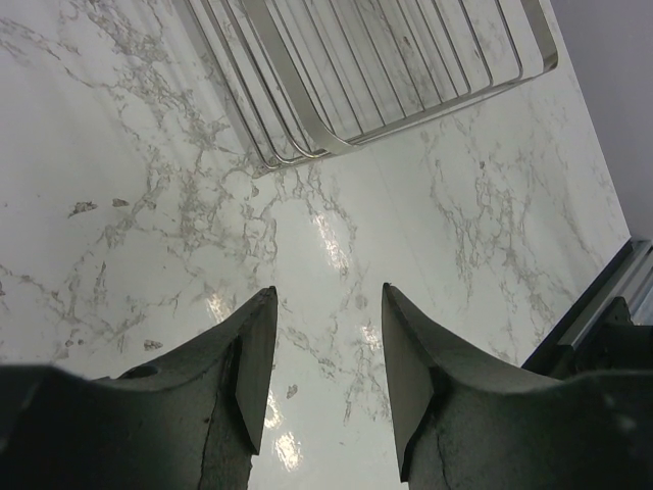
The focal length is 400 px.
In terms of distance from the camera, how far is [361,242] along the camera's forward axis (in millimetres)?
351

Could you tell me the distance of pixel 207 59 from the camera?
0.964 ft

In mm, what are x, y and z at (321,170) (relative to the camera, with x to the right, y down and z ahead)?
(-9, -64, 338)

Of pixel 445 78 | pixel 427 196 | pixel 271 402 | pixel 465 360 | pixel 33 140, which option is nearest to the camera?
pixel 465 360

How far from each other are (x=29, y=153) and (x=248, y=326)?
0.206m

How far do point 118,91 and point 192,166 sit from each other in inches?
2.53

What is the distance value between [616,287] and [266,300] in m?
0.684

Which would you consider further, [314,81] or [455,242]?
[455,242]

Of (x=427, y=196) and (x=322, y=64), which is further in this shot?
(x=427, y=196)

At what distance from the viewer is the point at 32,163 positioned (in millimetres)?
224

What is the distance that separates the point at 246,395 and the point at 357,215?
268 millimetres

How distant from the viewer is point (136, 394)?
0.044 metres

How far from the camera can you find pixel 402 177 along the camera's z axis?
39.2 centimetres

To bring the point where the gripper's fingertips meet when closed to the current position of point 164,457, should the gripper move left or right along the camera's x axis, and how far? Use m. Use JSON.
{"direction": "left", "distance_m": 0.023}

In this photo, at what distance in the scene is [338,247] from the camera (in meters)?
0.335

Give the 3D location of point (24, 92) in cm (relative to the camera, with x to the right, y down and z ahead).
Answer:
(-17.7, -8.9, 22.7)

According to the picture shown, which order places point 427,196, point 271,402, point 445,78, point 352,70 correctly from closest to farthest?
point 271,402, point 352,70, point 427,196, point 445,78

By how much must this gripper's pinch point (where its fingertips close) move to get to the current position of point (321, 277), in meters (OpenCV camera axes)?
(-0.007, 0.006, 0.173)

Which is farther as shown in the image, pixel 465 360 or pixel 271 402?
pixel 271 402

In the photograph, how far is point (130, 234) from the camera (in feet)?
0.811

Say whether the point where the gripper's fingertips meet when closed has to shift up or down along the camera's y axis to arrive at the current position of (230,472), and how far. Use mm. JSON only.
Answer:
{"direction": "down", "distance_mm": 28}

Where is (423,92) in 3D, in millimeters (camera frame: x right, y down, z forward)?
(99, -166, 430)

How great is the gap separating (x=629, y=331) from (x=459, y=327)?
297 mm

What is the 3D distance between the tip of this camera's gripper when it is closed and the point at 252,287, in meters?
0.150

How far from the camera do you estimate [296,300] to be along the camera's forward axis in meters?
0.306

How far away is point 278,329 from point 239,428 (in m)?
0.207

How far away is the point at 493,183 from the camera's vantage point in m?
0.479
